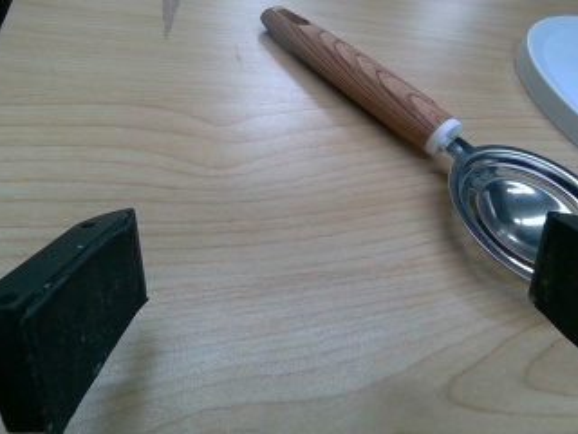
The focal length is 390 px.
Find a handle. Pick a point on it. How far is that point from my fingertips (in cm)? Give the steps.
Where the fingertips would meet: at (331, 224), depth ≈ 11.2 cm
Handle: at (376, 89), depth ≈ 17.4 cm
Ahead = object depth − fingertip depth = 17.4 − 11.2 = 6.2 cm
Right of the fingertips ≈ 2.6 cm
Down from the fingertips ≈ -5.9 cm
Total distance = √(ahead² + right² + down²) = √(6.2² + 2.6² + (-5.9)²) = 8.9 cm
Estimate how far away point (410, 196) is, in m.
0.160
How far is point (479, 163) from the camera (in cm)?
16.1
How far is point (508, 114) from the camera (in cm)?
21.4
